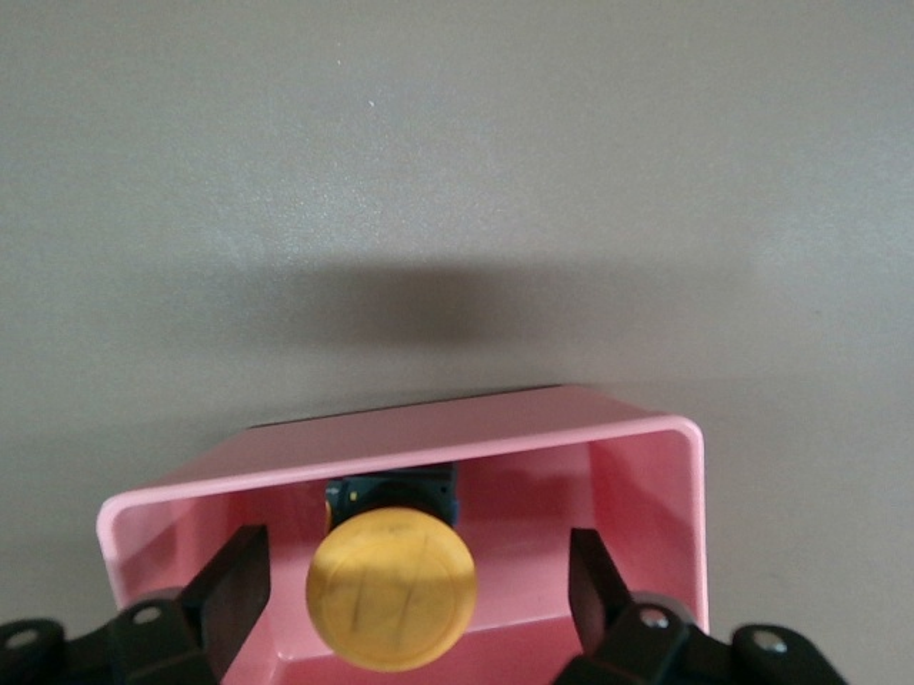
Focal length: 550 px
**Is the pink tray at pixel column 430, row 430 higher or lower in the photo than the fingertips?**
In the photo, the pink tray at pixel column 430, row 430 appears higher than the fingertips.

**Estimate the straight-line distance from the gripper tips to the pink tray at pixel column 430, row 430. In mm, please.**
Looks like 37 mm.

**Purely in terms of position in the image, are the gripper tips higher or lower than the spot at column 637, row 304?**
In the image, the gripper tips appear lower than the spot at column 637, row 304.

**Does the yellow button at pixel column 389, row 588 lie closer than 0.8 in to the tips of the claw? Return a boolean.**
false

